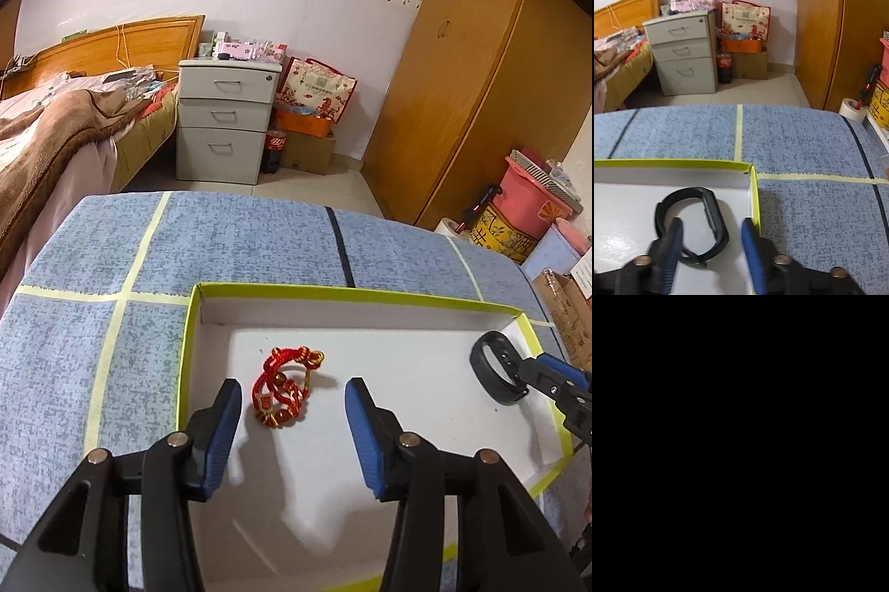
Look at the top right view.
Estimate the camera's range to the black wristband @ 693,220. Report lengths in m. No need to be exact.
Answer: 0.15 metres
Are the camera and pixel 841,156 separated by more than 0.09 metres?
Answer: yes
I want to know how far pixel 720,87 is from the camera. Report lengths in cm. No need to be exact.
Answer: 135 centimetres
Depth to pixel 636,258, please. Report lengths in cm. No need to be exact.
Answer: 6 centimetres
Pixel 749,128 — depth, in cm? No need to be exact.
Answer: 23 centimetres
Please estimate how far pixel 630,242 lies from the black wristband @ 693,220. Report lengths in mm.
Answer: 59 millimetres
